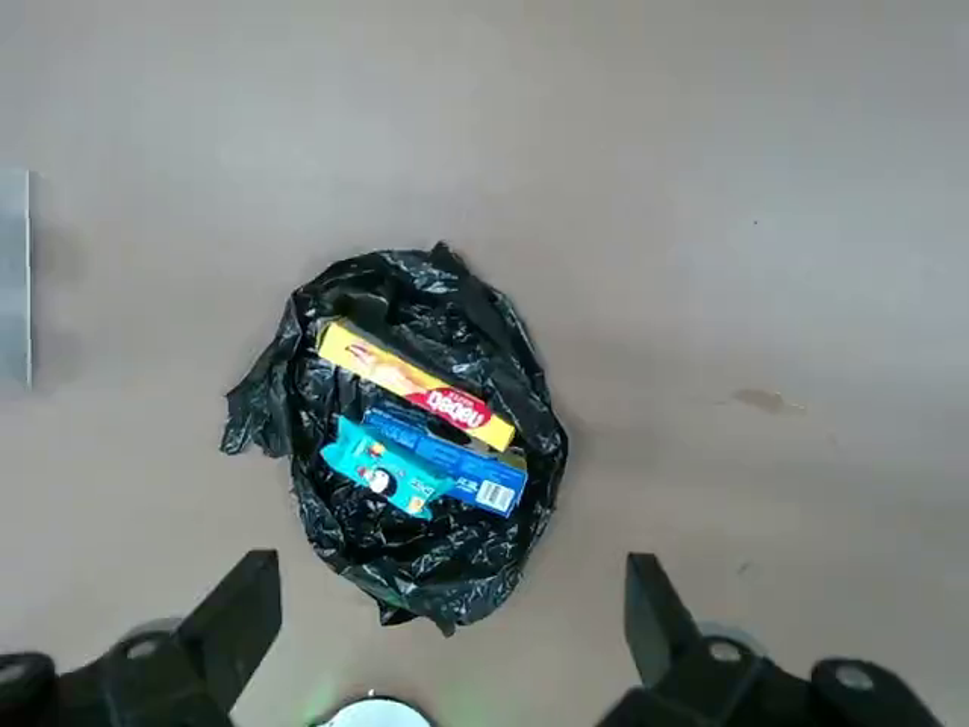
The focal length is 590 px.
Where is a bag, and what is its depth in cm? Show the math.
Location: (448, 567)
Edge pixels: (292, 295), (528, 553)
Size in pixels = √((528 - 292)² + (553 - 295)²) = 350 px
True size ≈ 36.5 cm
Distance from the camera = focal length × true size / size in pixels = 590 × 36.5 / 350 = 61.5 cm
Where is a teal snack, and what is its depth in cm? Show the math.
Location: (382, 468)
Edge pixels: (335, 441), (436, 498)
Size in pixels = √((436 - 335)² + (498 - 441)²) = 116 px
True size ≈ 11.3 cm
Distance from the camera = focal length × true size / size in pixels = 590 × 11.3 / 116 = 57.5 cm
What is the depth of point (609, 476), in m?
0.67
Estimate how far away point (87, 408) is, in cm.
64.9
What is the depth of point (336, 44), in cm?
57.2
